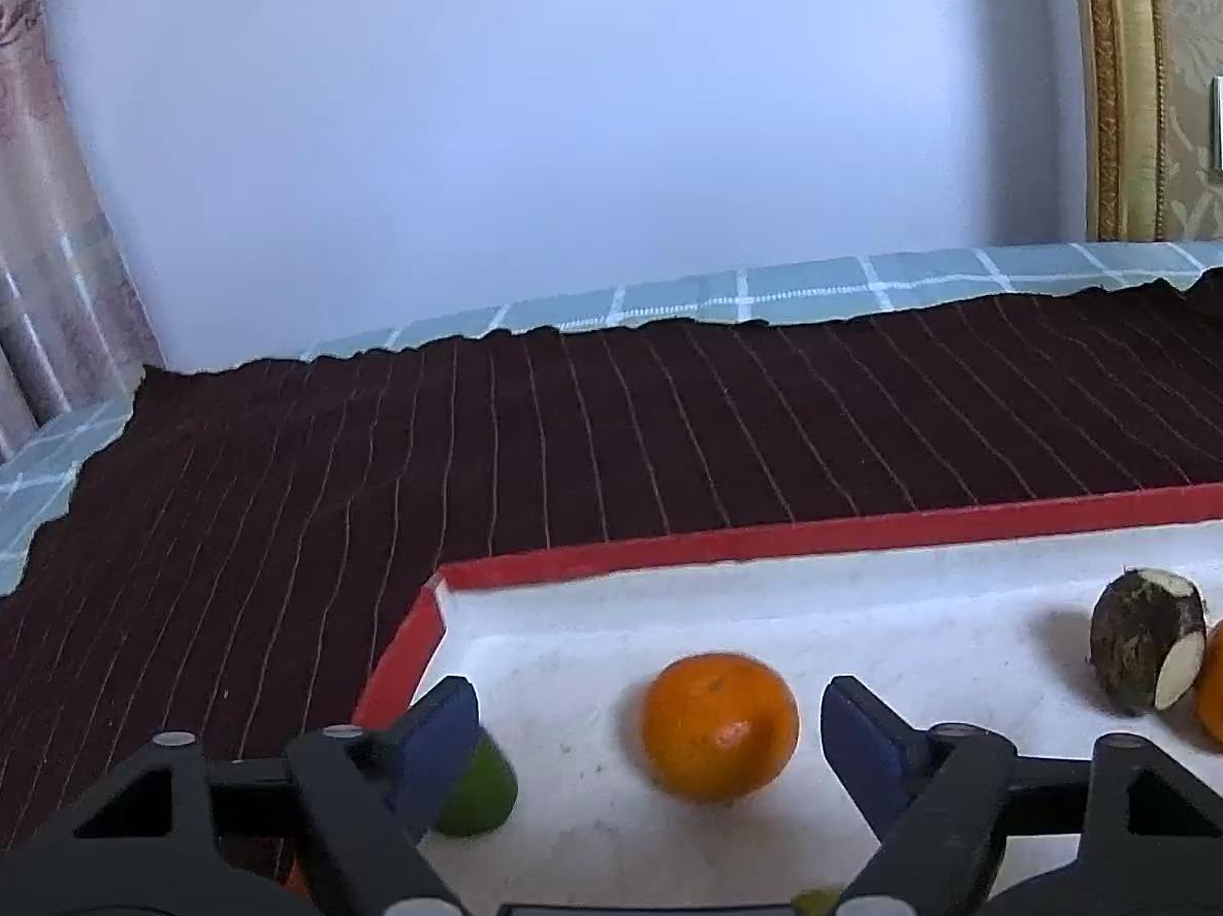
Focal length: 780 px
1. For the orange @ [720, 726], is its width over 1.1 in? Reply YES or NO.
YES
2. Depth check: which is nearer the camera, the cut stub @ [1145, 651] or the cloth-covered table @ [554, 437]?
the cut stub
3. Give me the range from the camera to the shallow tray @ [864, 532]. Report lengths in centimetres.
24.2 cm
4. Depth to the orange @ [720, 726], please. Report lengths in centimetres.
19.5 cm
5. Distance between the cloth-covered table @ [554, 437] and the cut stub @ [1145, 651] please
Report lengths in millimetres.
288 mm
